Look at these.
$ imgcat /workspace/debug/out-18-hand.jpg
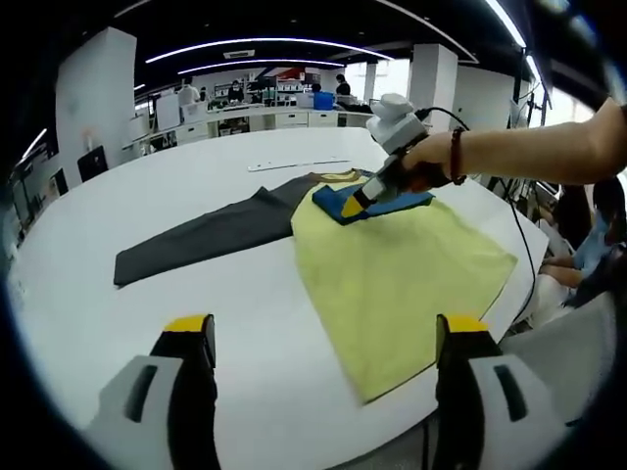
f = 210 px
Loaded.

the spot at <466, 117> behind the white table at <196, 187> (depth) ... 291.5 cm
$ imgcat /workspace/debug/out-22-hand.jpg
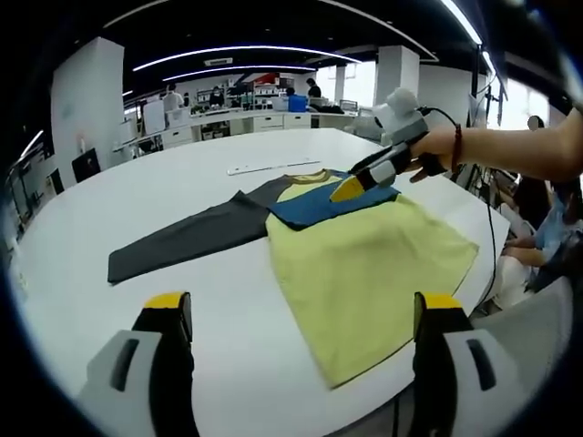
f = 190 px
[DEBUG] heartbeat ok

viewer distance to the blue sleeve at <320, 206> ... 37.1 cm
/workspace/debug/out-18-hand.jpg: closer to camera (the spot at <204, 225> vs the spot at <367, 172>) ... The spot at <204, 225>
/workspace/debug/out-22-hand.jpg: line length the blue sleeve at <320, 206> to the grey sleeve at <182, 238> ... 26.1 cm
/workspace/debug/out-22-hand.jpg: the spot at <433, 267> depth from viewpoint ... 24.5 cm
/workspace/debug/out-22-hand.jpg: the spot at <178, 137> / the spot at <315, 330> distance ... 238.8 cm
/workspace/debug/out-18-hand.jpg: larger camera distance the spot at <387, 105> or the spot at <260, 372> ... The spot at <387, 105>
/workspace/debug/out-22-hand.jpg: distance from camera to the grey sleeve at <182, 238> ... 28.1 cm
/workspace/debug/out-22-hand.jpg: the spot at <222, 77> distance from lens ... 483.4 cm
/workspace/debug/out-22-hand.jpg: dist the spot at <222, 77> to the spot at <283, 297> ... 703.6 cm
